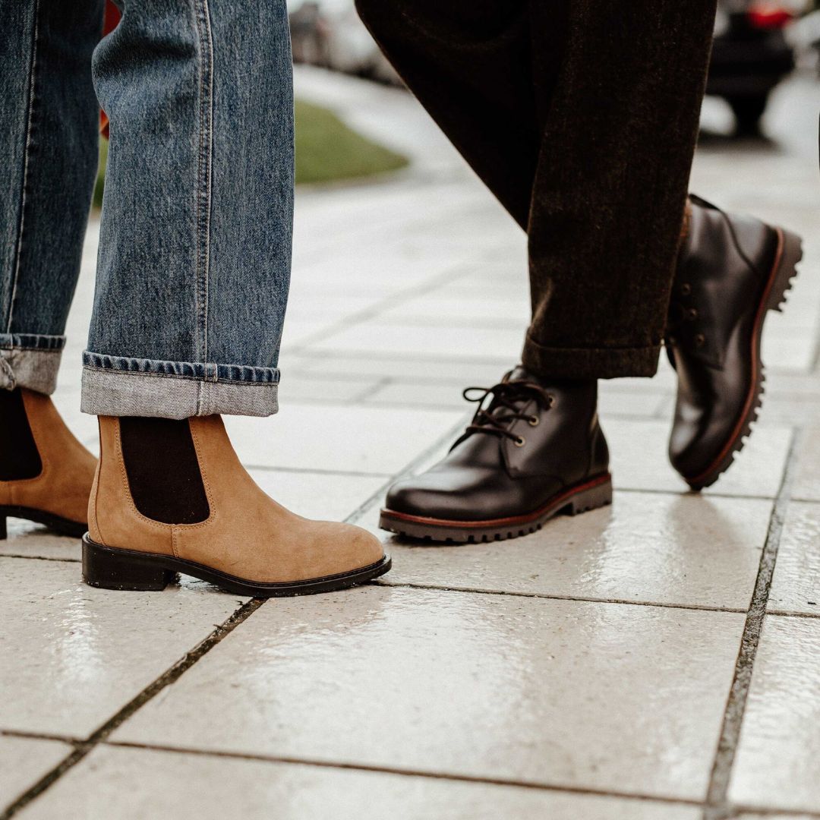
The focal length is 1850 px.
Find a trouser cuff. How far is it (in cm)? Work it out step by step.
Location: (175, 389)
Opposite edges: (83, 386), (277, 392)
Span in the image = √((277 − 83)² + (392 − 386)²) = 194 px
Physical span ≈ 16.4 cm
Distance = focal length × physical span ÷ span in the image = 1850 × 16.4 ÷ 194 = 156.4 cm
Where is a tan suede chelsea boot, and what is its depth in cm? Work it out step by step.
Location: (206, 519)
Opposite edges: (95, 482), (383, 573)
Span in the image = √((383 − 95)² + (573 − 482)²) = 302 px
Physical span ≈ 26.4 cm
Distance = focal length × physical span ÷ span in the image = 1850 × 26.4 ÷ 302 = 161.7 cm
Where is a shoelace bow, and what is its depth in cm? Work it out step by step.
Location: (505, 407)
Opposite edges: (468, 427), (550, 392)
Span in the image = √((550 − 468)² + (427 − 392)²) = 89 px
Physical span ≈ 9.1 cm
Distance = focal length × physical span ÷ span in the image = 1850 × 9.1 ÷ 89 = 189.2 cm
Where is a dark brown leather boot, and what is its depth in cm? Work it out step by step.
Location: (723, 332)
Opposite edges: (698, 487), (739, 216)
Span in the image = √((739 − 698)² + (487 − 216)²) = 274 px
Physical span ≈ 29.4 cm
Distance = focal length × physical span ÷ span in the image = 1850 × 29.4 ÷ 274 = 198.5 cm
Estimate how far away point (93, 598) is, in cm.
161.9
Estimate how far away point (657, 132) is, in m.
1.81
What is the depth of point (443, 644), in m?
1.51
